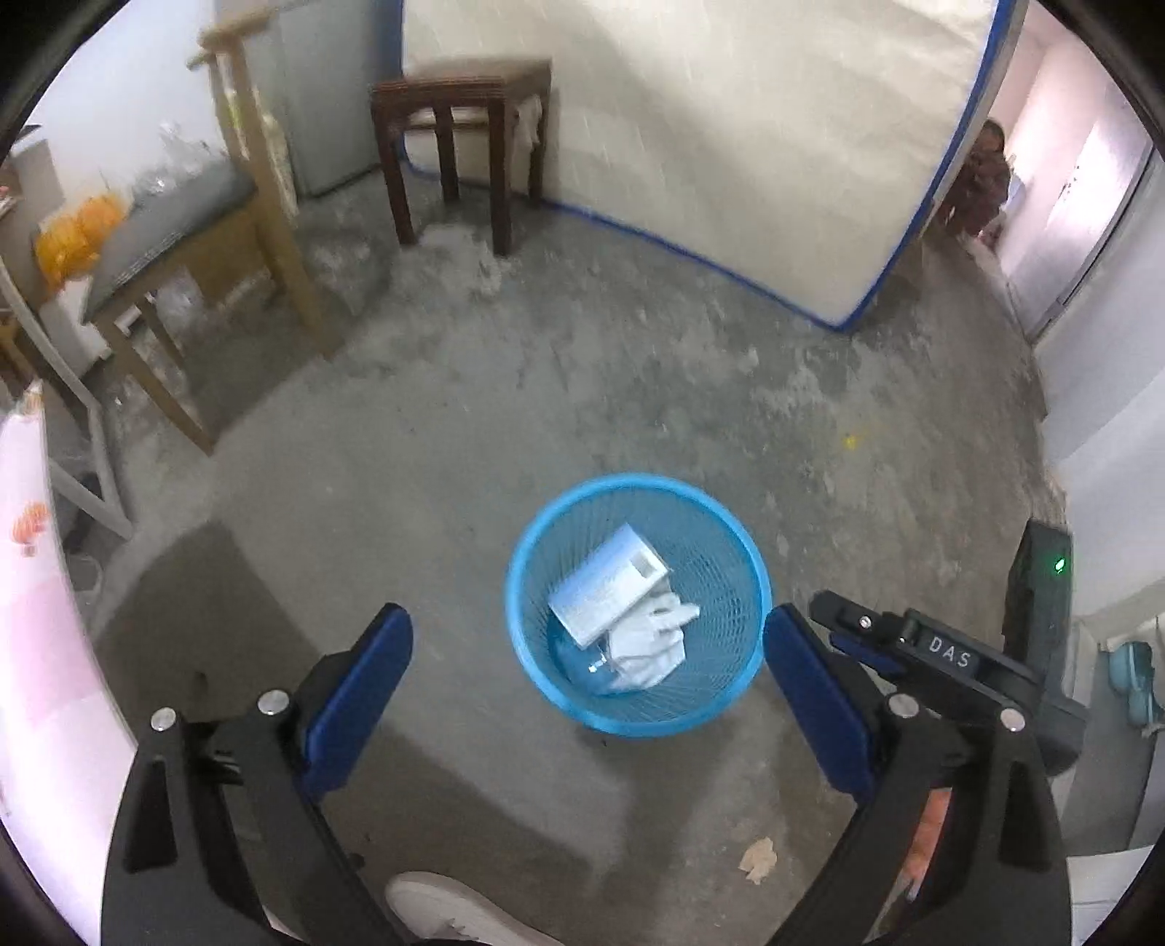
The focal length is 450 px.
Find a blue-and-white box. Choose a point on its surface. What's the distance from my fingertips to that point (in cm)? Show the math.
Where the fingertips would meet: at (581, 607), depth ≈ 13.1 cm
Blue-and-white box: at (625, 566), depth ≈ 49.9 cm
Ahead = object depth - fingertip depth = 49.9 - 13.1 = 36.8 cm
Right of the fingertips ≈ 4.8 cm
Down from the fingertips ≈ 5.1 cm
Straight-line distance = sqrt(ahead^2 + right^2 + down^2) = sqrt(36.8^2 + 4.8^2 + 5.1^2) = 37.5 cm
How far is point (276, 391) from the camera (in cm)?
70.2
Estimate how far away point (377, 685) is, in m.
0.088
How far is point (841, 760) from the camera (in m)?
0.065
